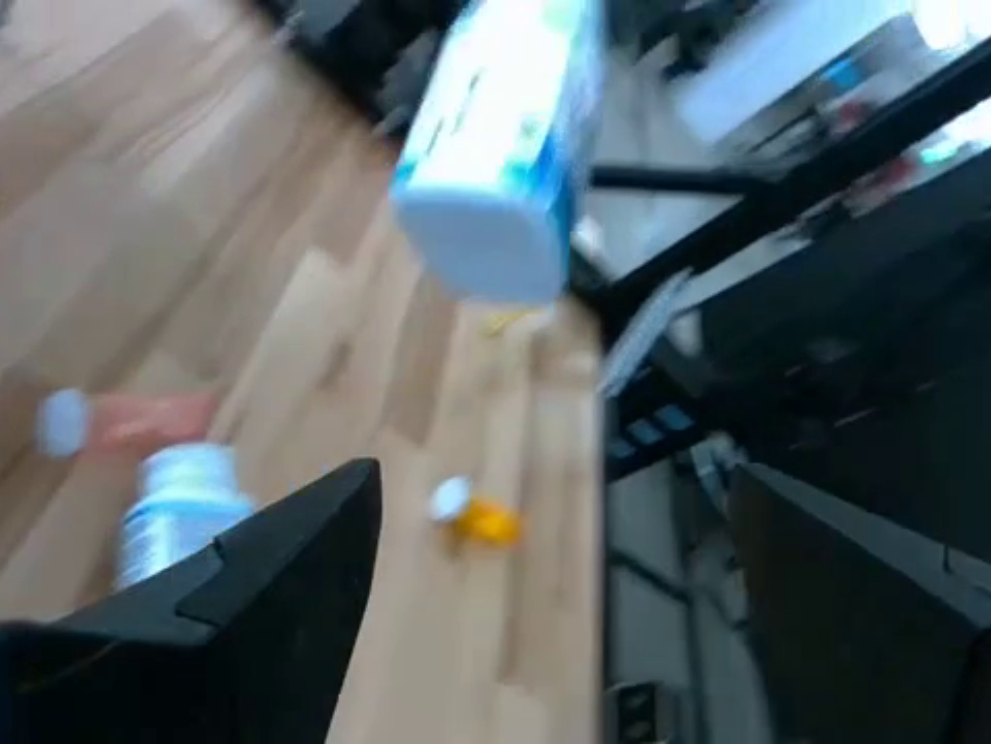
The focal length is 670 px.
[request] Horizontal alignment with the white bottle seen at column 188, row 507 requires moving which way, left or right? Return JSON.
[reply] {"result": "left"}
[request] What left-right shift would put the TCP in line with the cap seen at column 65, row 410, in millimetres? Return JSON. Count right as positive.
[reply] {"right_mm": -197}
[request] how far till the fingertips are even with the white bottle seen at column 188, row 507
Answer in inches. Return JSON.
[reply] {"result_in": 5.8}
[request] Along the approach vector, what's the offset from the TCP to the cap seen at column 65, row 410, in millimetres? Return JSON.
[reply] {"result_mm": 161}
